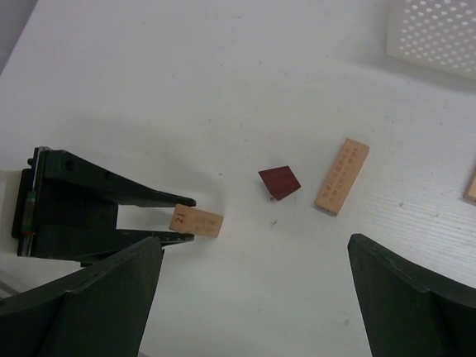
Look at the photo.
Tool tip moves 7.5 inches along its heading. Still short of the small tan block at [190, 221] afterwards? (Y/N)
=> N
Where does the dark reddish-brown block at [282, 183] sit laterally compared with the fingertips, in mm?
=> 23 millimeters to the right to line up with the dark reddish-brown block at [282, 183].
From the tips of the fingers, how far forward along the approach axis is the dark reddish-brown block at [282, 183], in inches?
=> Roughly 5.9 inches.
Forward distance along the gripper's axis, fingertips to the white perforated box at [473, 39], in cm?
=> It's 19.9 centimeters.
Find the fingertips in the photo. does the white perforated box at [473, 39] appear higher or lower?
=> The white perforated box at [473, 39] is higher in the photo.
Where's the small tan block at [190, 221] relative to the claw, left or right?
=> My answer: left.
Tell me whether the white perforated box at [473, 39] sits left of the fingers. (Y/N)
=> N
